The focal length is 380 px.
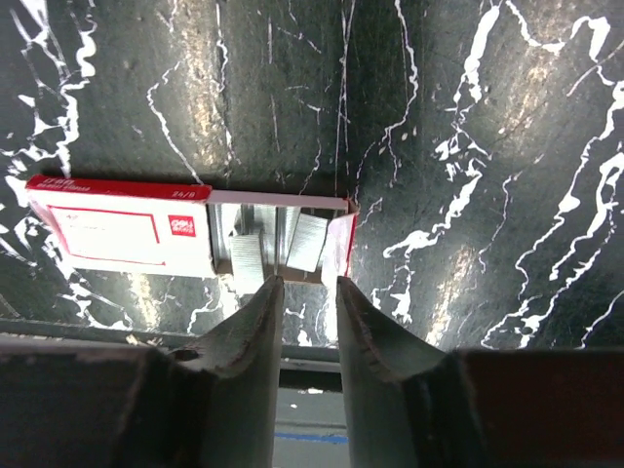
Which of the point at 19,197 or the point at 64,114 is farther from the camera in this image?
the point at 19,197

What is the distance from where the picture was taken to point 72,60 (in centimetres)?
11.9

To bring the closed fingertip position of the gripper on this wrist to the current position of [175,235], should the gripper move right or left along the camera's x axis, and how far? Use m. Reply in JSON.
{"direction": "left", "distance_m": 0.052}

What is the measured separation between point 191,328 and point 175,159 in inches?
3.98

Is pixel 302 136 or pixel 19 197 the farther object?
pixel 19 197

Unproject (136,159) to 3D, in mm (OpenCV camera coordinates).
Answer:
(-66, -29, 140)

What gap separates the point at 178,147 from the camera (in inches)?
5.37

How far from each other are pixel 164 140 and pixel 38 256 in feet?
0.314

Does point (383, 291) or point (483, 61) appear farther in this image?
point (383, 291)

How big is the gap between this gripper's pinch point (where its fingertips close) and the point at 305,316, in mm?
47

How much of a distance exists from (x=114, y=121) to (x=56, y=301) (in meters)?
0.117

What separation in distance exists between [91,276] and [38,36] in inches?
4.20

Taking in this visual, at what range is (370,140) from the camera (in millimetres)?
131

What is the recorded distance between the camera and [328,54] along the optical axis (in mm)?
114

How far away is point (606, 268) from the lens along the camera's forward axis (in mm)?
161

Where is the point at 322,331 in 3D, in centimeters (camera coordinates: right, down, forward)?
(0.3, 4.8, 19.8)

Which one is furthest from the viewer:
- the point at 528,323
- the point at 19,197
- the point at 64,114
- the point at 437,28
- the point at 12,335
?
the point at 12,335

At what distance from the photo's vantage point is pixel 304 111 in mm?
125

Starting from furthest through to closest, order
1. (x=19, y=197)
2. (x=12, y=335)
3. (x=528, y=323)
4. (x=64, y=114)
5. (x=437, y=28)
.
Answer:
(x=12, y=335) > (x=528, y=323) > (x=19, y=197) > (x=64, y=114) > (x=437, y=28)

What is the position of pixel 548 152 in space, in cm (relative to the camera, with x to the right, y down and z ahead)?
(8.0, -2.9, 13.0)

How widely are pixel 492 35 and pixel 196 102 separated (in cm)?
9.3

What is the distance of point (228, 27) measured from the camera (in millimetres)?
111

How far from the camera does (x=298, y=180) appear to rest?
142mm

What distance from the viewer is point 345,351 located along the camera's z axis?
107mm

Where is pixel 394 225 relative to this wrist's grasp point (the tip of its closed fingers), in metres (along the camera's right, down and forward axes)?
(0.033, -0.024, 0.004)

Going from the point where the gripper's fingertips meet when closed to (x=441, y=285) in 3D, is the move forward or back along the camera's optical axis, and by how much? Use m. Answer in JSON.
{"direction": "forward", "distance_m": 0.023}

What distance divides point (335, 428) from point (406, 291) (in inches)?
5.53
